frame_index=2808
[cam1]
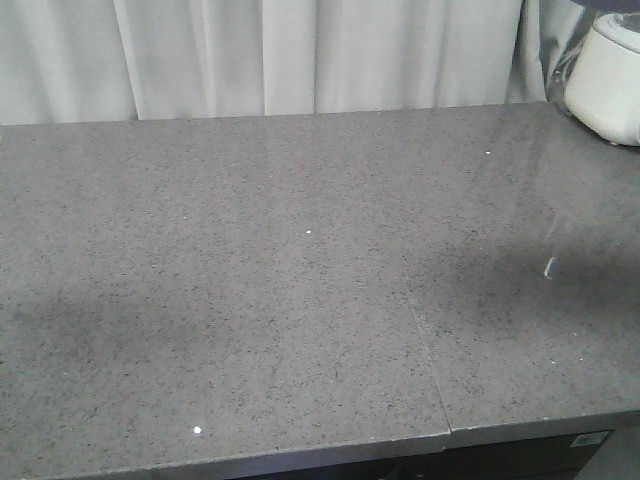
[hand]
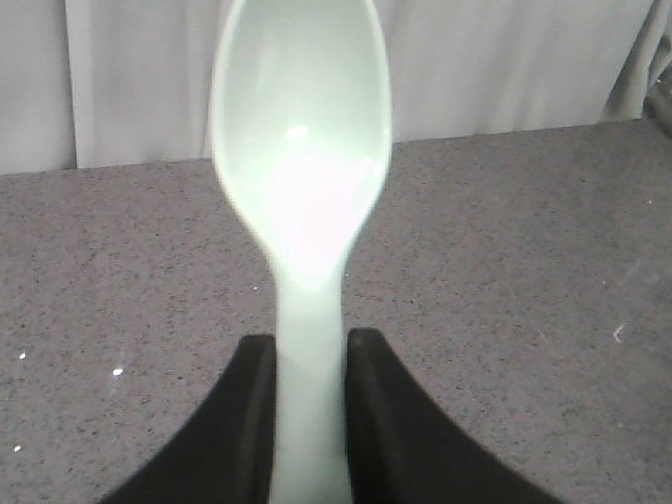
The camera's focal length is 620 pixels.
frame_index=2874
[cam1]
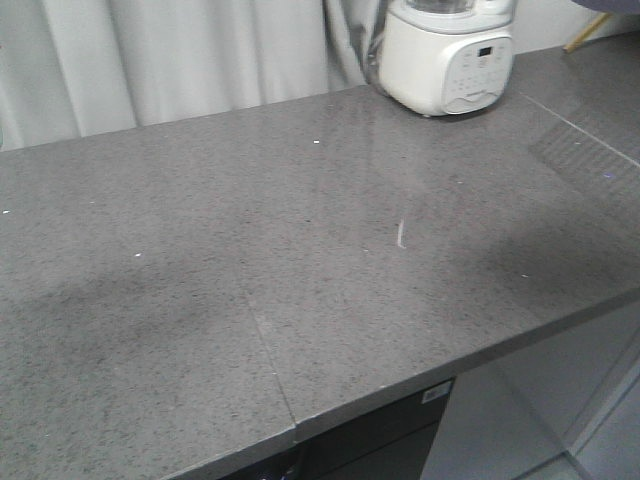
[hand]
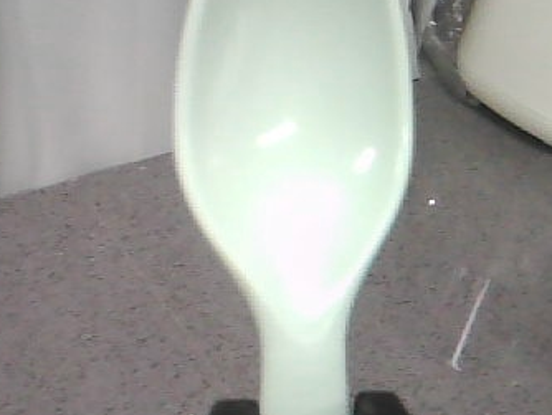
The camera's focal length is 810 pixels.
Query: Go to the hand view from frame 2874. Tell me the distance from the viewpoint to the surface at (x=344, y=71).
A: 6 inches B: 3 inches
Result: A
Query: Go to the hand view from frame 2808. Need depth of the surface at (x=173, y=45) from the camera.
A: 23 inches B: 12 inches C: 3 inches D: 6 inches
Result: A
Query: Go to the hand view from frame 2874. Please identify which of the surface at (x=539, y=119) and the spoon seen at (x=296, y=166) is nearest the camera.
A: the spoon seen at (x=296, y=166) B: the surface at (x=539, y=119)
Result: A
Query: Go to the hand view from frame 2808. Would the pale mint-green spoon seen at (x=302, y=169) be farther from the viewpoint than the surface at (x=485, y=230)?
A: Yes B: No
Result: B
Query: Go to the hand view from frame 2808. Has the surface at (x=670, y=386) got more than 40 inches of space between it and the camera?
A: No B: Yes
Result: A
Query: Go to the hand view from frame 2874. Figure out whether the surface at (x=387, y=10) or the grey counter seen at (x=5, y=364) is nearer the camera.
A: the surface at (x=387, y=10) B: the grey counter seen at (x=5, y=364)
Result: A
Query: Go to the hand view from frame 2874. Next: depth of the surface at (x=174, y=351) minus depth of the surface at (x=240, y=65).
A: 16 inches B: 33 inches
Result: A
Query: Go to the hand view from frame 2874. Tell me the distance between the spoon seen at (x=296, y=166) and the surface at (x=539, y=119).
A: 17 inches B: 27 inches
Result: B
